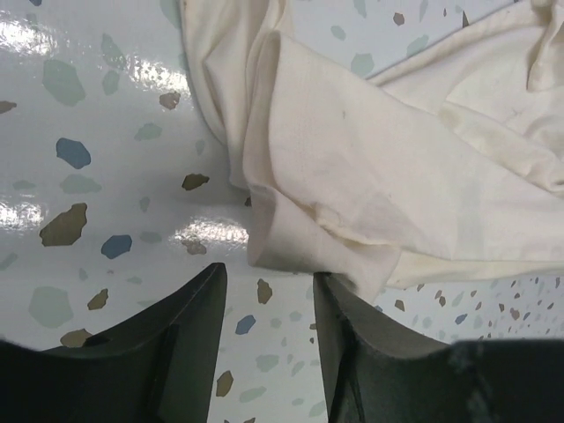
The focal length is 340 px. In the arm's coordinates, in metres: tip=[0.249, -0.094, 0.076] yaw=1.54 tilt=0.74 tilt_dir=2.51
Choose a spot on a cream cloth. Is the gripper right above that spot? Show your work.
Cream cloth: at (414, 175)
Spot straight below the gripper: (220, 228)
Gap right in the image: about 0.148 m
Gap up in the image: about 0.026 m
Image right, in the arm's axes = (cos(yaw), sin(yaw)) = (cos(1.54), sin(1.54)) = (0.031, 1.000)
Image up, in the arm's axes = (-sin(yaw), cos(yaw)) = (-1.000, 0.031)
Move = gap right * image right + gap up * image up = 0.148 * (0.031, 1.000) + 0.026 * (-1.000, 0.031) = (-0.021, 0.149) m
Target = tip + move = (0.249, -0.094) + (-0.021, 0.149) = (0.228, 0.055) m
Distance to move = sqrt((-0.021)^2 + 0.149^2) = 0.150 m
Lined up (within 0.02 m)? 0.150 >= 0.02, so no
